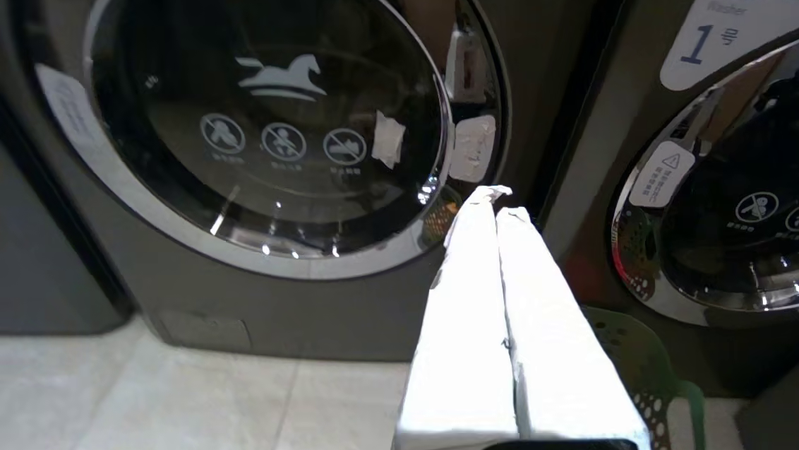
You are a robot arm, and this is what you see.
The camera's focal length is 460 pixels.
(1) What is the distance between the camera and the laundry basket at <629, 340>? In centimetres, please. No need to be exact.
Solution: 81 cm.
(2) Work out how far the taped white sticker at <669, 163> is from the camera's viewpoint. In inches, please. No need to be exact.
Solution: 22 in.
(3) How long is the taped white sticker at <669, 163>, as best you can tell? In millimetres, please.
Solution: 93 mm.
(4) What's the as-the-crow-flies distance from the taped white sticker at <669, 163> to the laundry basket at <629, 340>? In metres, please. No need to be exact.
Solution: 0.36 m.
